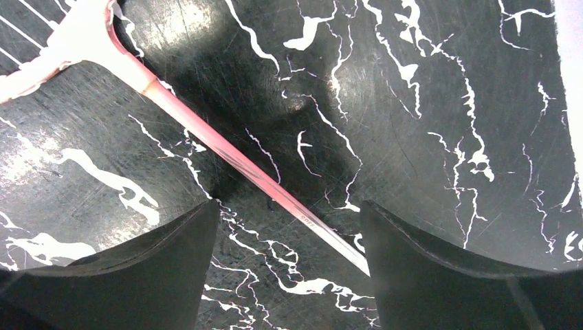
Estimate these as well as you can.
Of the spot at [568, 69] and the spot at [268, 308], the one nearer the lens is the spot at [568, 69].
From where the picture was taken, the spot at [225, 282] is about 18.0 cm away.
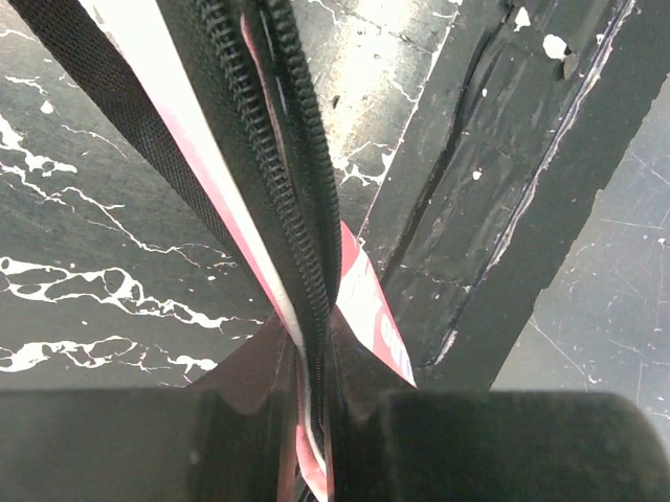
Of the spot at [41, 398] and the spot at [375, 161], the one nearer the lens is the spot at [41, 398].
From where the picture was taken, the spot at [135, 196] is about 26.5 cm away.
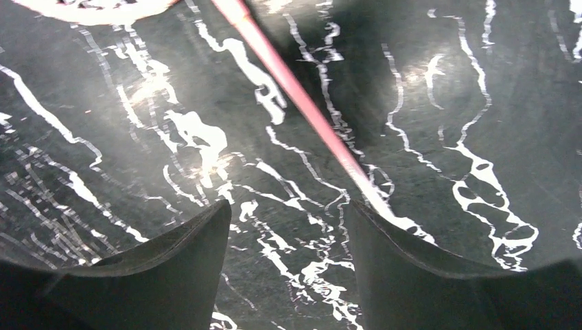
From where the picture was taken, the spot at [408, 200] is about 18.9 cm away.
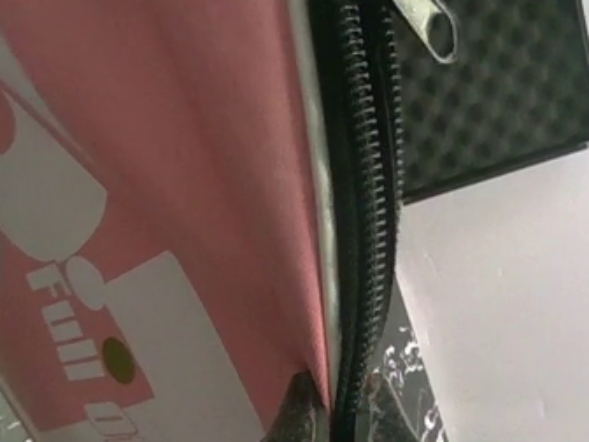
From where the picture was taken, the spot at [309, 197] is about 12.0 cm away.
